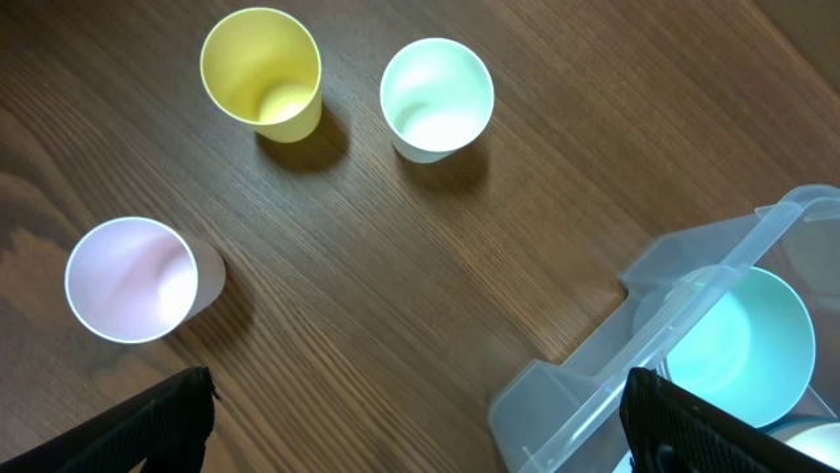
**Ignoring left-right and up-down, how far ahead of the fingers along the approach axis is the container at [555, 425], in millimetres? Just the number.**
103

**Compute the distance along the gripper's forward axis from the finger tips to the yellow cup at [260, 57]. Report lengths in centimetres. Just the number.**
27.6

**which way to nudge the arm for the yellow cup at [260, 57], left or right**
left

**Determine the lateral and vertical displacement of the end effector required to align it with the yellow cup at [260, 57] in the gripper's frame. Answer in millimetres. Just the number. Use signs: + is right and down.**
(-121, -53)

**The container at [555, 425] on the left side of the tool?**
no

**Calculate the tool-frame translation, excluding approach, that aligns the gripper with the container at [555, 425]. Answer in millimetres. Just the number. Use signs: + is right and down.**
(79, 134)

